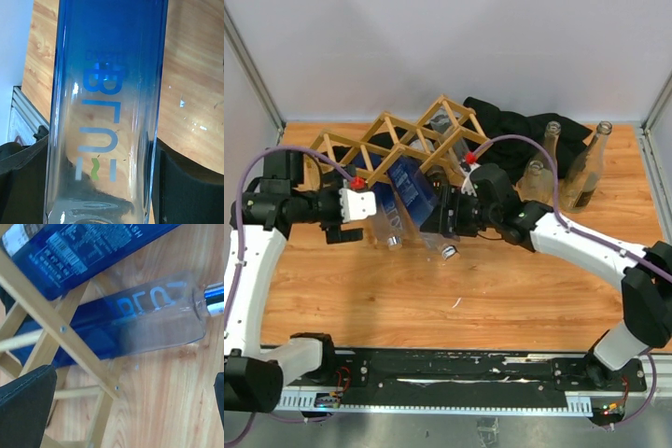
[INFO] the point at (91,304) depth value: 36.2 cm
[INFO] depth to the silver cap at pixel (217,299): 26.1 cm
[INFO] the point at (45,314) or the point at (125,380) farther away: the point at (125,380)
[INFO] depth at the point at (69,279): 27.4 cm
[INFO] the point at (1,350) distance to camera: 33.3 cm
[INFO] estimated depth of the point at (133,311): 32.4 cm
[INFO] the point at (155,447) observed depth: 40.7 cm
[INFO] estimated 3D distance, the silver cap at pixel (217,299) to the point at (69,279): 14.5 cm
